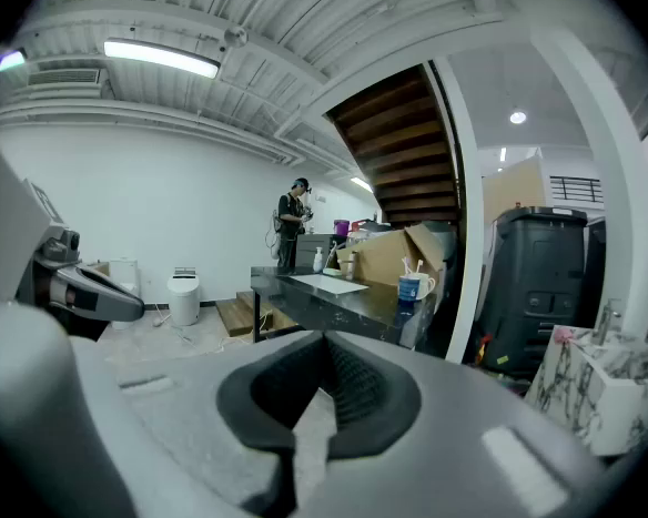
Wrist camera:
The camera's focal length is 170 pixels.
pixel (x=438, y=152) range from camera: 1.49 m.
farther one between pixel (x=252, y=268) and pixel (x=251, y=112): Pixel (x=251, y=112).
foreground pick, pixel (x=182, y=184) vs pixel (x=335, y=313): Pixel (x=335, y=313).
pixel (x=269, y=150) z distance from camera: 2.29 m.
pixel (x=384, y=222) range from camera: 2.87 m.
